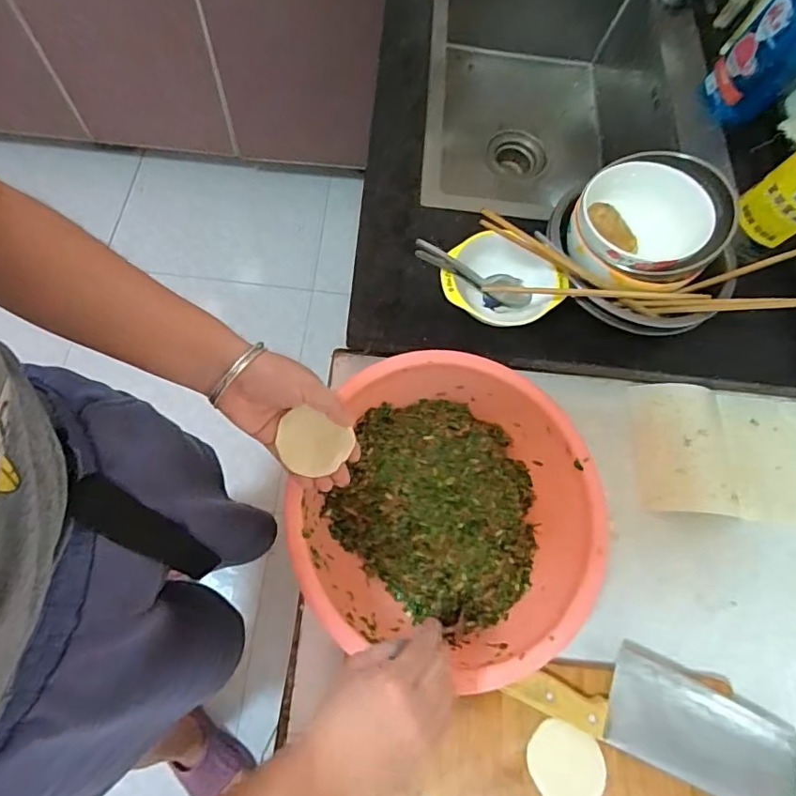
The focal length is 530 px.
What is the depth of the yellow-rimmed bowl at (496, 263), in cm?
60.0
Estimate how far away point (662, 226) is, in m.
0.532
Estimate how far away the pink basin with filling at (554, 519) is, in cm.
53.2
